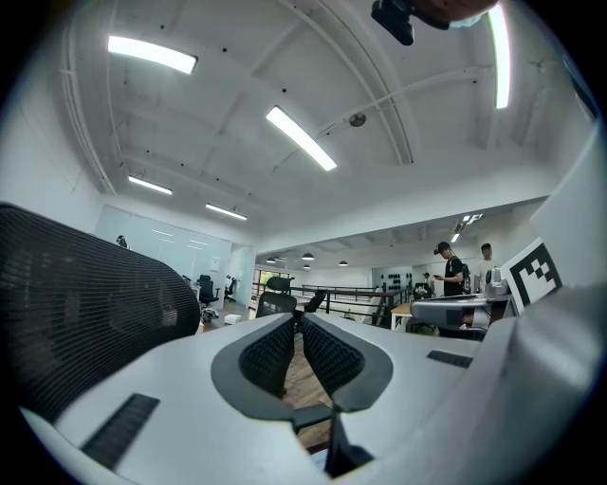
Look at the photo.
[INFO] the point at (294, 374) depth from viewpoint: 137 centimetres
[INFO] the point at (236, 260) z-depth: 572 centimetres
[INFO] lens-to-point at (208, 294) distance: 364 centimetres
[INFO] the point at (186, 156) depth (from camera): 265 centimetres
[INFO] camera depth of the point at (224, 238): 463 centimetres
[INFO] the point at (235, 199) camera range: 436 centimetres
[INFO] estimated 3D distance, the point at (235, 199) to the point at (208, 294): 309 centimetres
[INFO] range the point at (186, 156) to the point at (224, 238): 281 centimetres
